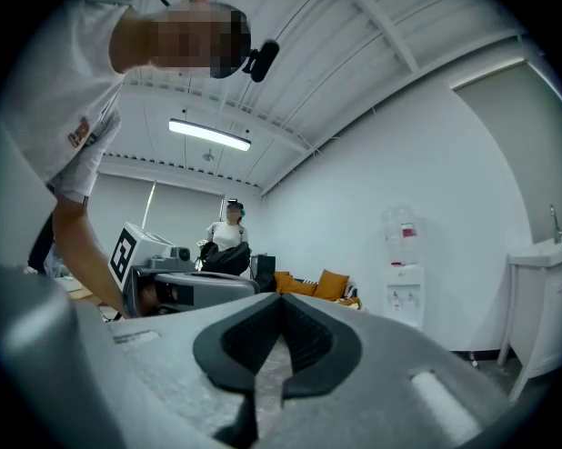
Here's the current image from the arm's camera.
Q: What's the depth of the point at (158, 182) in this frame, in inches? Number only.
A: 98.3
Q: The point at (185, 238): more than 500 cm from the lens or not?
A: no
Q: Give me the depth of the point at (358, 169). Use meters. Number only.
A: 1.515
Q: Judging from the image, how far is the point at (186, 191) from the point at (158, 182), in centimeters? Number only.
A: 71.3
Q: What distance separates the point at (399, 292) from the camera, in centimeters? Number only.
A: 73.2
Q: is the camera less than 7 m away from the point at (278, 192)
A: yes
